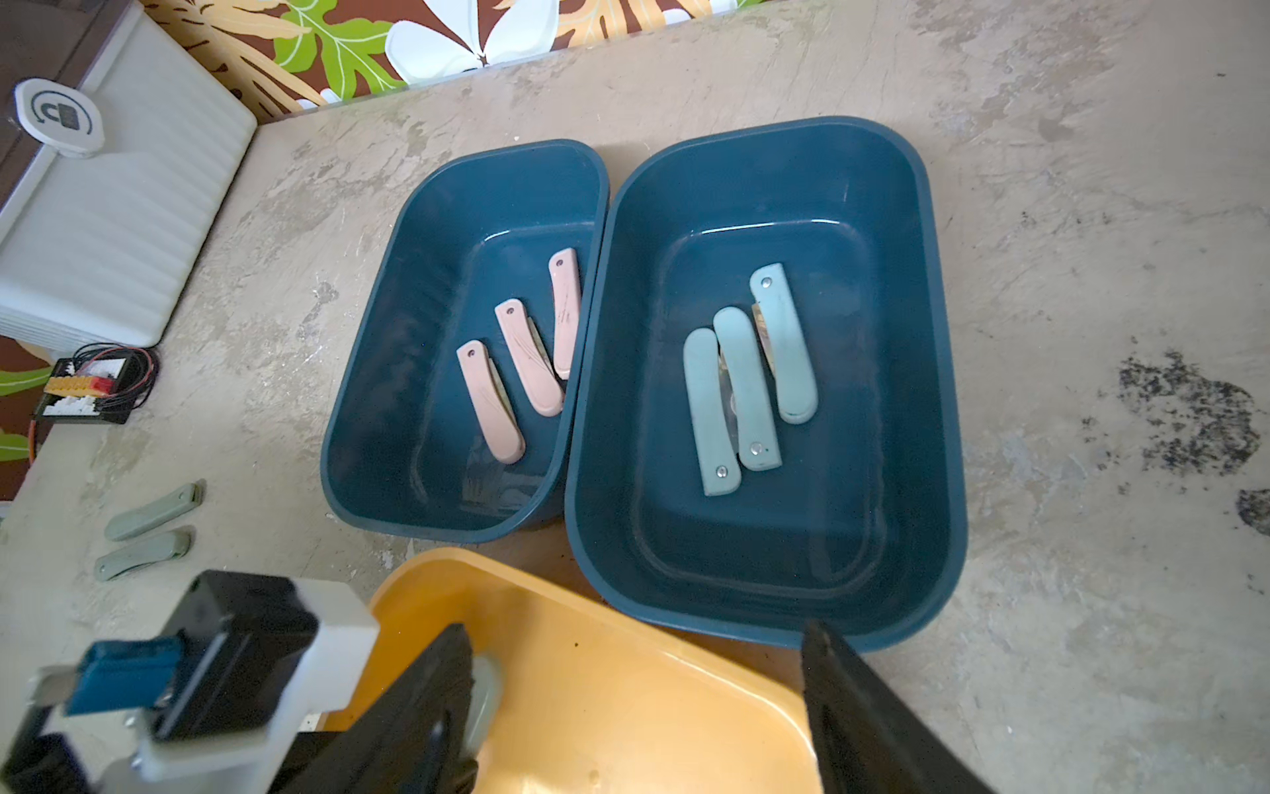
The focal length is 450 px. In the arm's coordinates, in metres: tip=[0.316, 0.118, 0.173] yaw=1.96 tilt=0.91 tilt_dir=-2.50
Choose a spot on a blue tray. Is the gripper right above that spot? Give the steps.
Blue tray: at (835, 538)
Where the gripper would land: (703, 629)
Offset right in the image ≈ 0.060 m
Offset up in the image ≈ 0.038 m
Image right, in the arm's axes = (cos(yaw), sin(yaw)) = (cos(1.96), sin(1.96)) = (-0.379, 0.925)
Image up, in the arm's axes = (-sin(yaw), cos(yaw)) = (-0.925, -0.379)
Move = offset right · image right + offset up · image up = 0.060 · (-0.379, 0.925) + 0.038 · (-0.925, -0.379) = (-0.058, 0.041) m
Goal = tip + move = (0.316, 0.118) + (-0.058, 0.041) = (0.258, 0.159) m
Length of the move = √((-0.058)² + 0.041²) = 0.071 m
Lined up (within 0.02 m)? 0.071 ≥ 0.02, so no
